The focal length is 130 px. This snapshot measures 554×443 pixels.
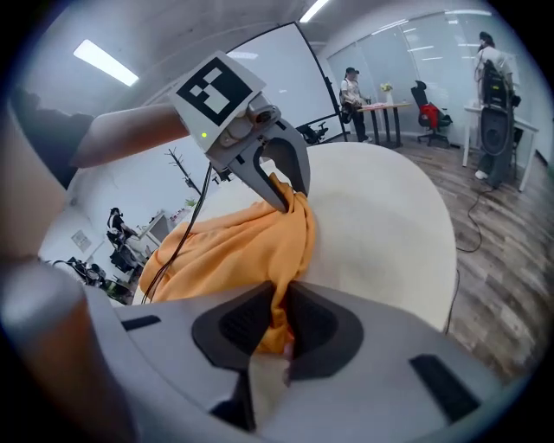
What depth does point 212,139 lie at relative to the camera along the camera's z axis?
108 mm

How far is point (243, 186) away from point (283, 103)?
2.852 feet

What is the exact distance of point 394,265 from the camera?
101 mm

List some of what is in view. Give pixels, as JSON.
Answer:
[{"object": "fabric", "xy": [235, 252]}]

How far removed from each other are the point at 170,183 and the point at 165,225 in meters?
1.140

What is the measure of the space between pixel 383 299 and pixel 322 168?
344 mm

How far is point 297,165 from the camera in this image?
0.565 ft

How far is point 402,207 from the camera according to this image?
14.1 centimetres

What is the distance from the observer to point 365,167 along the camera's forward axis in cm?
25.7

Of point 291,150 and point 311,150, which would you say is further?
point 311,150

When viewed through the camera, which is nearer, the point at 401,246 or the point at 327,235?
the point at 401,246

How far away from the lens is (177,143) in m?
2.182

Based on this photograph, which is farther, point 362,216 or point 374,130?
point 374,130

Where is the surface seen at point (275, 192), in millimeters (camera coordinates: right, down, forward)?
(-7, -36, 174)

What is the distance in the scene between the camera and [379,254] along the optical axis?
117 mm

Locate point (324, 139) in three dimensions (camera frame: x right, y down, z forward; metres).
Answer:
(1.230, -2.278, 3.315)

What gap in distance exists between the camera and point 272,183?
173 millimetres

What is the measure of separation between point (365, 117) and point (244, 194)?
3909 millimetres
